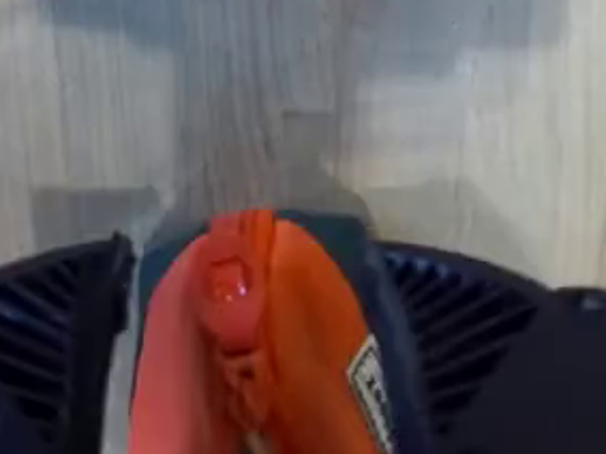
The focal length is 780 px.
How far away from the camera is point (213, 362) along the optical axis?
0.220 metres

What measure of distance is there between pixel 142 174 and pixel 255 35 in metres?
0.059

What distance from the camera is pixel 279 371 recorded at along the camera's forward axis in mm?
219

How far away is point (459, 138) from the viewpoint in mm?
265

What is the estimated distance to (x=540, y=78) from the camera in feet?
0.857

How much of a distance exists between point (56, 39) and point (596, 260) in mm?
198

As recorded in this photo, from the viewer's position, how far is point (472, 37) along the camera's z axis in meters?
0.255

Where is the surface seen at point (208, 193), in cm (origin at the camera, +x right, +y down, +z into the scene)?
(-3.2, -1.1, 26.2)

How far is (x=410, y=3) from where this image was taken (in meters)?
0.250

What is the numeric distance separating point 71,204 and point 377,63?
112mm

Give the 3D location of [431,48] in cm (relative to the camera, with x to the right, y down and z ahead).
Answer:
(4.1, -5.8, 25.5)

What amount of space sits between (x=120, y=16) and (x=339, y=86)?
0.241 feet

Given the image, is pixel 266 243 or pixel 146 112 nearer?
pixel 266 243

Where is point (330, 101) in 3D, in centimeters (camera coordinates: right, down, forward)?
(0.9, -4.1, 25.7)

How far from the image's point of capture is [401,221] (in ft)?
0.891

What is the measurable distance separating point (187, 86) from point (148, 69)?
13mm

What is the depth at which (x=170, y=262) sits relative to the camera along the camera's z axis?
254mm

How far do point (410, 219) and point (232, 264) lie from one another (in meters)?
0.076

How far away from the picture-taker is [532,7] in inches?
10.01

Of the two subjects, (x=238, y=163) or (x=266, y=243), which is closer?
(x=266, y=243)
